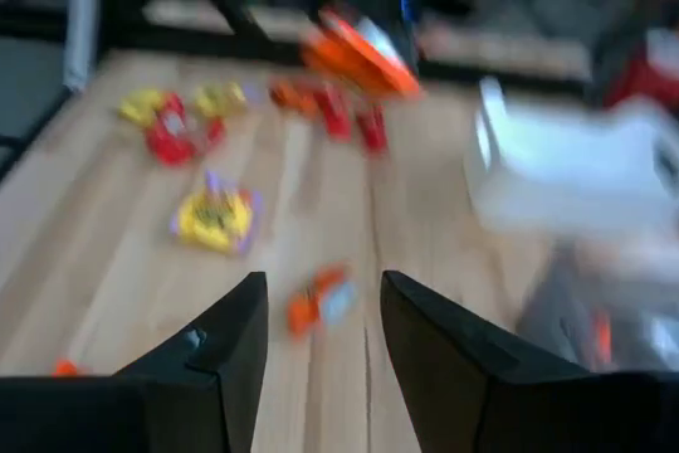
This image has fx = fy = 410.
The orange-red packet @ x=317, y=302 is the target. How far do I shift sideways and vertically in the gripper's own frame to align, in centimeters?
Move 0.6 centimeters to the right and 11.7 centimeters down.
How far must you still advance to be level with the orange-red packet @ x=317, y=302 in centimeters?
Estimated 18.7 centimeters.
